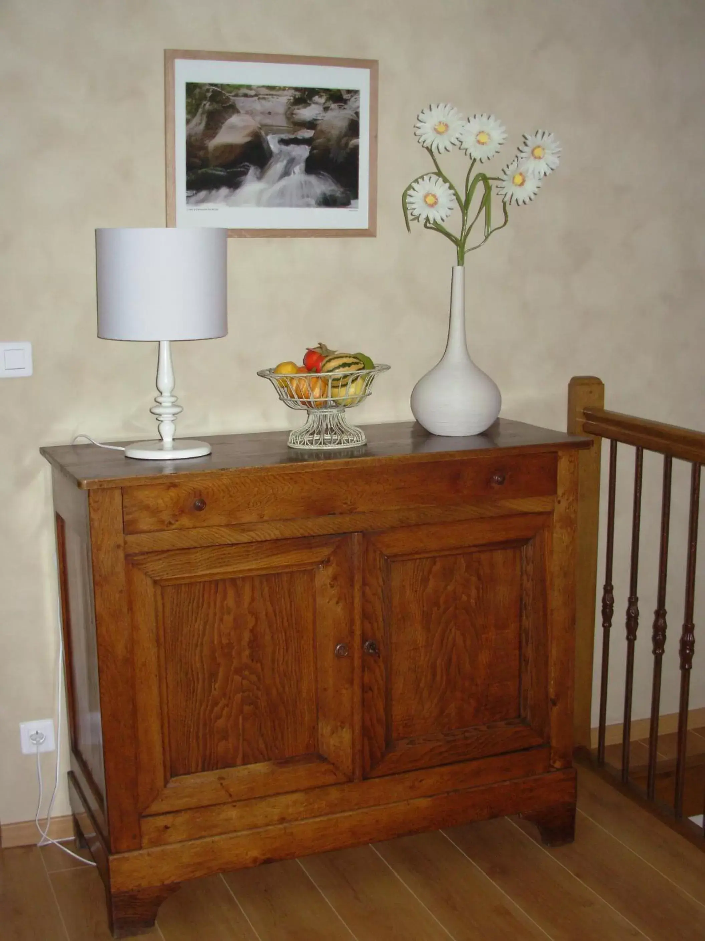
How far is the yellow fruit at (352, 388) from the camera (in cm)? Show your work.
Endpoints: (349, 378), (349, 406)
True size ~ 6.3 cm
Apparent size = 406 - 378 = 28 px
Focal length ~ 1010 px
Depth = focal length * true size / apparent size = 1010 * 6.3 / 28 = 227.2 cm
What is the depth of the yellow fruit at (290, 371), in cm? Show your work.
Endpoints: (273, 368), (296, 384)
True size ~ 6.3 cm
Apparent size = sqrt((296 - 273)**2 + (384 - 368)**2) = 28 px
Depth = focal length * true size / apparent size = 1010 * 6.3 / 28 = 227.2 cm
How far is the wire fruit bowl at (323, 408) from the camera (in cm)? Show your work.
Endpoints: (257, 373), (389, 368)
True size ~ 30.2 cm
Apparent size = sqrt((389 - 257)**2 + (373 - 368)**2) = 132 px
Depth = focal length * true size / apparent size = 1010 * 30.2 / 132 = 231.1 cm
